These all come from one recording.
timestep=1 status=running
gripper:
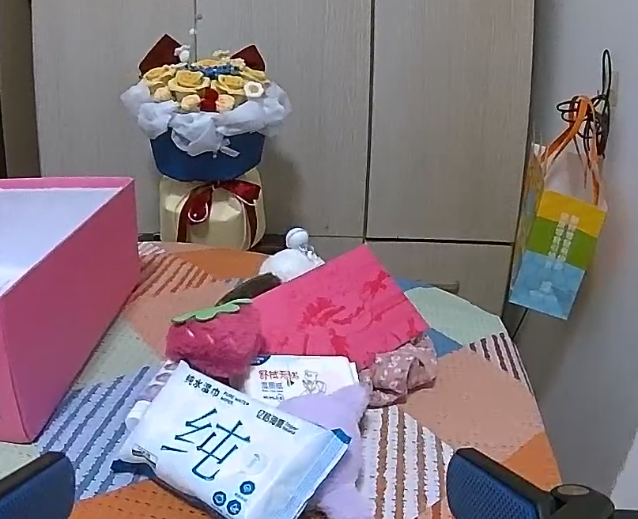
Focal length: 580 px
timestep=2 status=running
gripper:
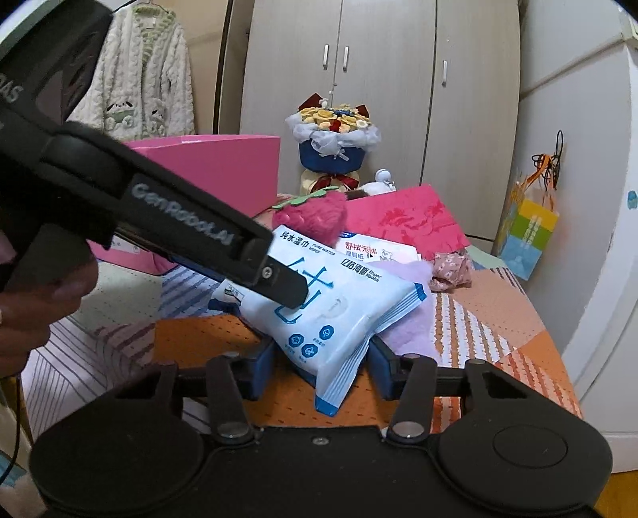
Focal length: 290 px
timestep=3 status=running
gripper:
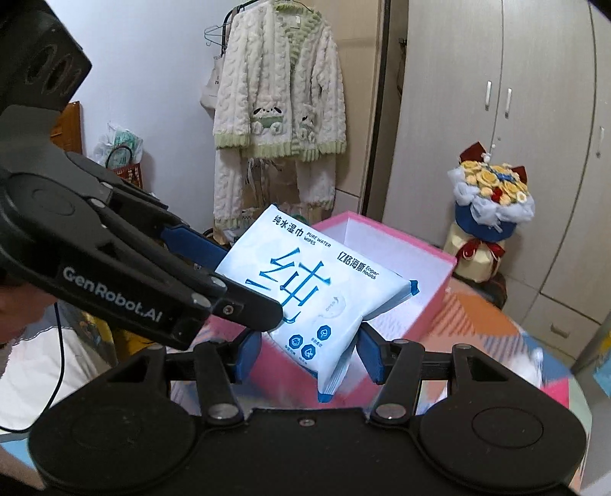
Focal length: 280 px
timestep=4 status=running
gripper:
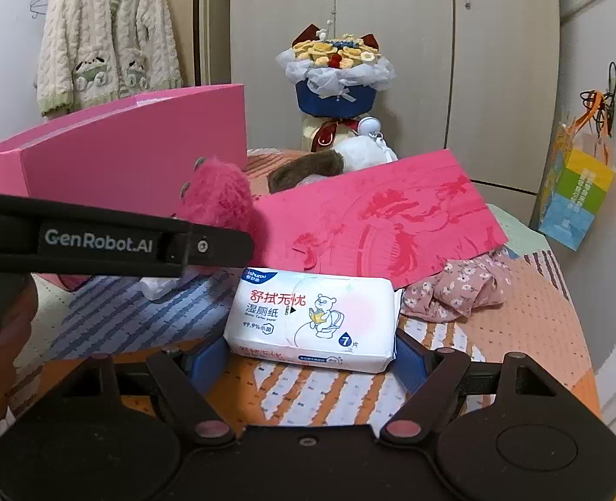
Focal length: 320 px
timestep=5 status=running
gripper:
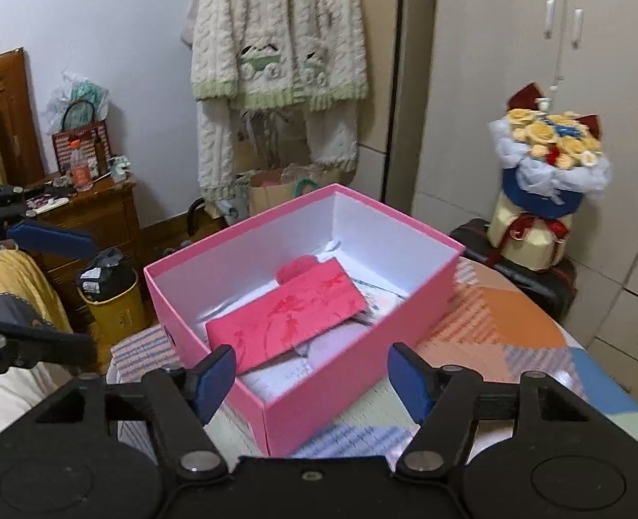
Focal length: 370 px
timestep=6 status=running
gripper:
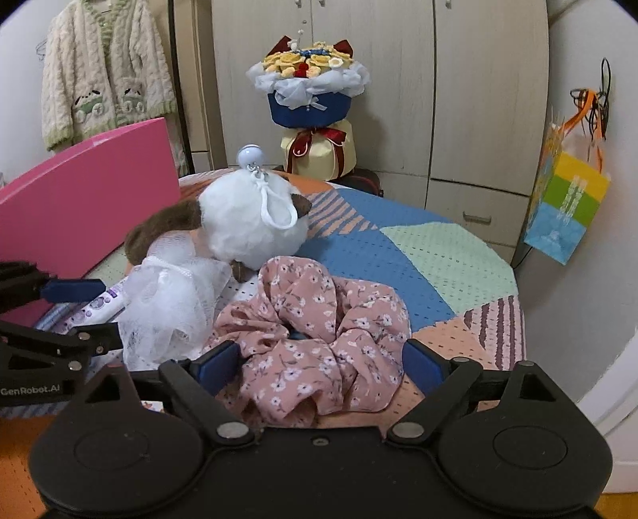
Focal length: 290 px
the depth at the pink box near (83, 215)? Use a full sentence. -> In camera coordinates, the pink box near (83, 215) has a depth of 21.1 centimeters.
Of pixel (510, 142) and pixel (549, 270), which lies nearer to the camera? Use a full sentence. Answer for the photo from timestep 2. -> Of pixel (510, 142) and pixel (549, 270), the camera is closer to pixel (549, 270).
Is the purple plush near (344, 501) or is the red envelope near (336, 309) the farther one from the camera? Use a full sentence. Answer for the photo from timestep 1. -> For the purple plush near (344, 501) versus the red envelope near (336, 309), the deeper object is the red envelope.
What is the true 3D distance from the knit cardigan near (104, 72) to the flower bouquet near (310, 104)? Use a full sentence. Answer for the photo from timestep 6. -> The segment joining the knit cardigan near (104, 72) and the flower bouquet near (310, 104) has a length of 81.5 centimeters.
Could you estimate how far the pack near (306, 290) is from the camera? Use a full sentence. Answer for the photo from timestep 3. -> The range from the camera to the pack near (306, 290) is 14.3 centimeters.
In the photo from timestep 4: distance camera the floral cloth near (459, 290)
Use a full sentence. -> The depth at the floral cloth near (459, 290) is 16.7 centimeters.
